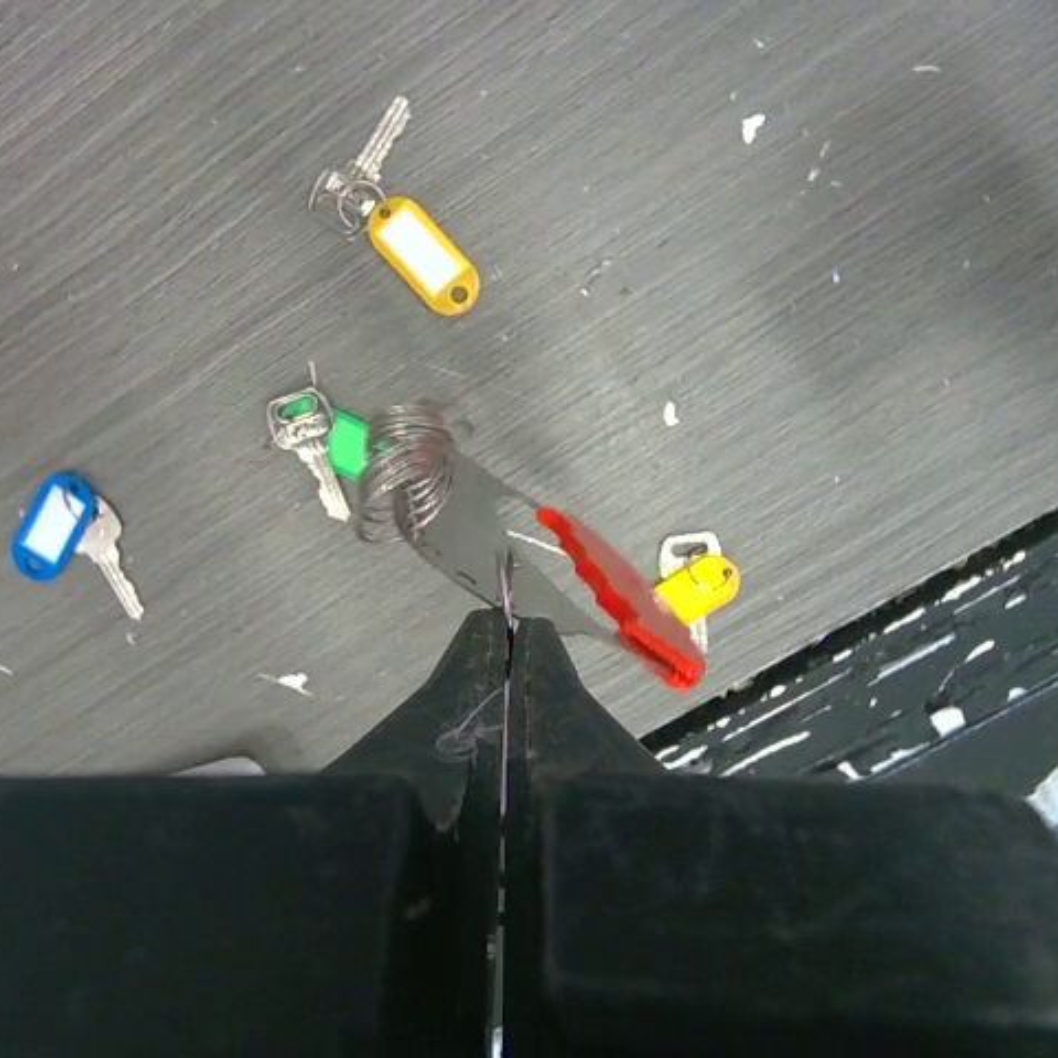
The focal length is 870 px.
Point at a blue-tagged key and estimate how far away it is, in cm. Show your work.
Pixel: (60, 516)
Opposite edges: (29, 513), (77, 540)
Size in pixels = √((77 − 29)² + (540 − 513)²) = 55 px
Physical size ≈ 2.1 cm
Distance = focal length × physical size / size in pixels = 870 × 2.1 / 55 = 33.2 cm
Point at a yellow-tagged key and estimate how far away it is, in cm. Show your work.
Pixel: (413, 243)
Opposite edges: (378, 205), (469, 307)
Size in pixels = √((469 − 378)² + (307 − 205)²) = 137 px
Physical size ≈ 4.9 cm
Distance = focal length × physical size / size in pixels = 870 × 4.9 / 137 = 31.1 cm
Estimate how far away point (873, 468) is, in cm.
34.2
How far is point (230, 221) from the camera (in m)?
0.32
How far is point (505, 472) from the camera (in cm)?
34.0
